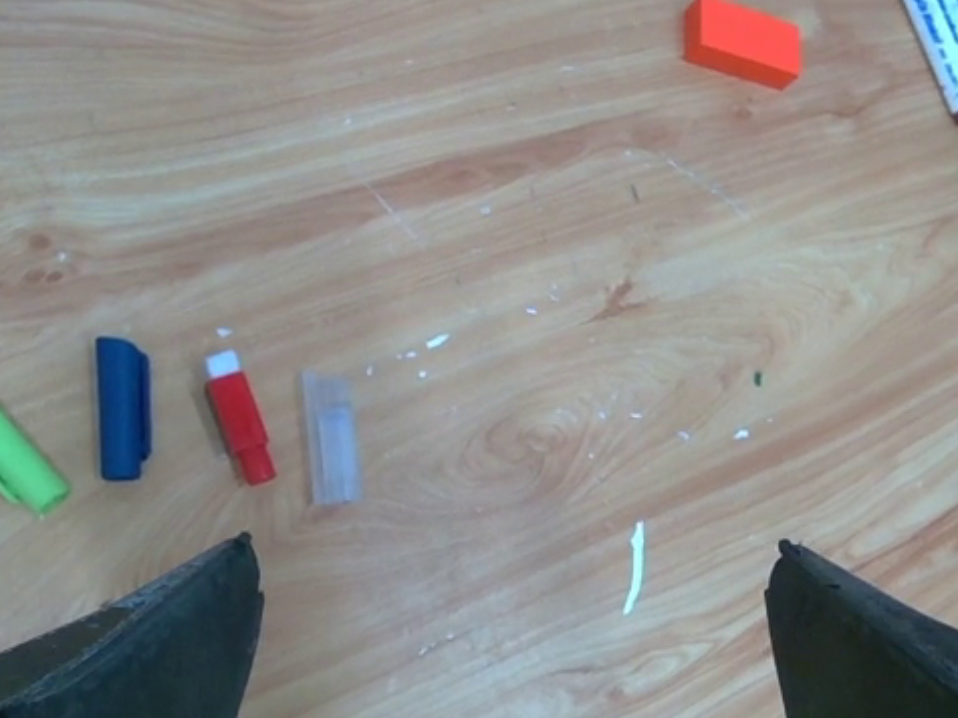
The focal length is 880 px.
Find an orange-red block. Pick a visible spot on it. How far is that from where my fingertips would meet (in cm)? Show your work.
Where the fingertips would meet: pixel (515, 562), depth ≈ 14.9 cm
Orange-red block: pixel (743, 39), depth ≈ 36.1 cm
Forward = object depth - fingertip depth = 36.1 - 14.9 = 21.2 cm
Right of the fingertips ≈ 9.3 cm
Down from the fingertips ≈ -19.3 cm
Total distance = √(forward² + right² + down²) = √(21.2² + 9.3² + (-19.3)²) = 30.1 cm
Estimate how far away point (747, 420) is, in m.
0.344
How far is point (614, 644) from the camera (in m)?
0.307
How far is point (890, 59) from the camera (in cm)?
41.1
